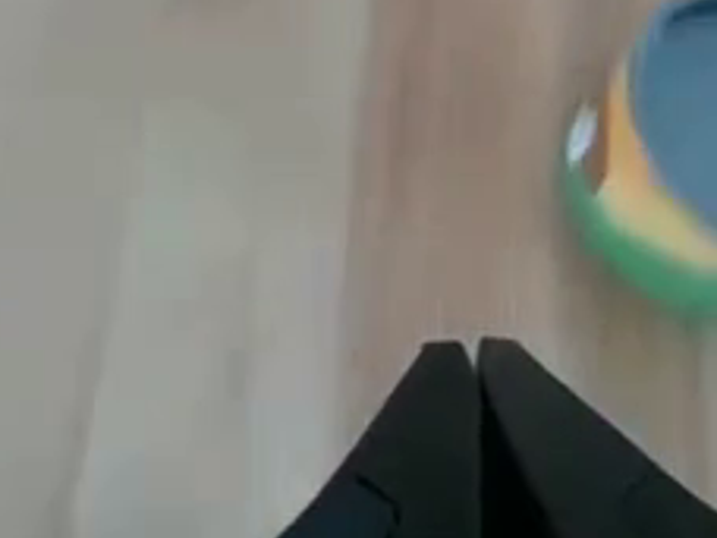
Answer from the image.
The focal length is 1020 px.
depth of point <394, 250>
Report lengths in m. 0.200 metres
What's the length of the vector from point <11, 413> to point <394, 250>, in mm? 77 millimetres
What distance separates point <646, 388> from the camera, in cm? 20.4 centimetres
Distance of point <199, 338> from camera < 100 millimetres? no
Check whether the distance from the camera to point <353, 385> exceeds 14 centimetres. yes
